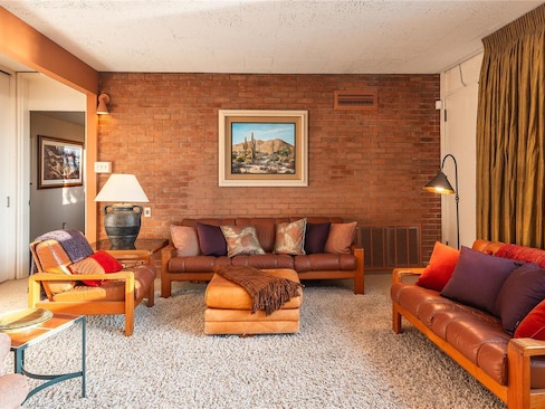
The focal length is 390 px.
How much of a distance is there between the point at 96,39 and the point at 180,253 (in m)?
2.43

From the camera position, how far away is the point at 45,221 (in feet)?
21.1

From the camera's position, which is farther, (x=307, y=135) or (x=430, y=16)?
(x=307, y=135)

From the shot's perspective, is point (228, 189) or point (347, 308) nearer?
point (347, 308)

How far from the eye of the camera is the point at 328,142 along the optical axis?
17.6 feet

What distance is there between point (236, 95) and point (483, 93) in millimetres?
2977

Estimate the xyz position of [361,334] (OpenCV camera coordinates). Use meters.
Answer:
(0.75, 1.10, 3.30)

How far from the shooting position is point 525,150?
11.0ft

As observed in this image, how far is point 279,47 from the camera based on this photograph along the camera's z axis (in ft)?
14.1

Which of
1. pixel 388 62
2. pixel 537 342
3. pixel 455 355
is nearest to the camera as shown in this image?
pixel 537 342

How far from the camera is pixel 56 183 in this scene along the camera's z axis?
6.66 metres

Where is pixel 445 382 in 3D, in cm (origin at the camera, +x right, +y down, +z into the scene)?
(110, 113, 249)

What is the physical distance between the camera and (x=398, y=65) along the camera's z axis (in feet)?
16.4

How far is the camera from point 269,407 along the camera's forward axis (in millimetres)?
2217

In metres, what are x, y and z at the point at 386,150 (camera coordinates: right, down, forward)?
(1.58, -0.75, 5.41)

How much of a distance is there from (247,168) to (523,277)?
3621mm

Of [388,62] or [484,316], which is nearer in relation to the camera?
[484,316]

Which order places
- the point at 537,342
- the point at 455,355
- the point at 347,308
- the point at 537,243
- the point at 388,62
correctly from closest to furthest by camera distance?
the point at 537,342 → the point at 455,355 → the point at 537,243 → the point at 347,308 → the point at 388,62

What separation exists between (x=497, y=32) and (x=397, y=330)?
2977 millimetres

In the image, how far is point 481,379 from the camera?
2.12m

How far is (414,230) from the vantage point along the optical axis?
5437 mm

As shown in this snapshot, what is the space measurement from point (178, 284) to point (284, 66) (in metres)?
3.09

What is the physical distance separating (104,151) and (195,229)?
1719 mm
